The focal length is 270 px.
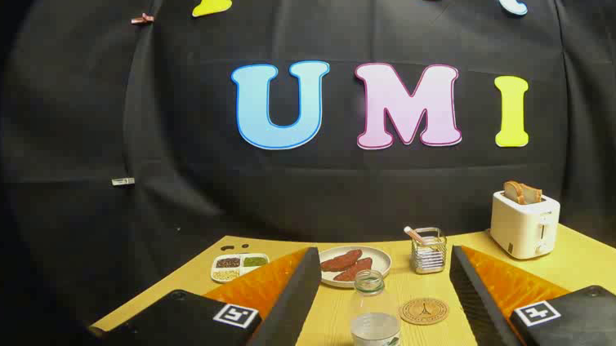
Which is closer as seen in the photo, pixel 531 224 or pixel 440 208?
pixel 531 224

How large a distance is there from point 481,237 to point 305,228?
21.68 inches

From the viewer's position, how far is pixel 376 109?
770mm

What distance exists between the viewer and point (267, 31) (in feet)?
2.586

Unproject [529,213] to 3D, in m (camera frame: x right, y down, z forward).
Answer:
(0.477, 0.125, 0.441)

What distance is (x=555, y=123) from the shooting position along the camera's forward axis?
702 mm

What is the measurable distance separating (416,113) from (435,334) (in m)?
0.697

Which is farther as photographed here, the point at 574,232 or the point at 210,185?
the point at 210,185

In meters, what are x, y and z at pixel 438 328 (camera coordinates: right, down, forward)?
(0.182, 0.308, 0.336)

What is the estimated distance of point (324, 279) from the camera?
541 millimetres

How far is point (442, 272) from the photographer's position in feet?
1.696

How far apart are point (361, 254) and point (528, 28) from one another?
46.29 inches

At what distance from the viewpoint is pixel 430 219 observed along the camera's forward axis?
0.797m

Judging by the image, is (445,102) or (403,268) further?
(445,102)

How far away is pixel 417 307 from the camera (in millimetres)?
405

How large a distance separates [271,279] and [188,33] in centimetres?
106.2

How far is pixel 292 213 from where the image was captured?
852 mm
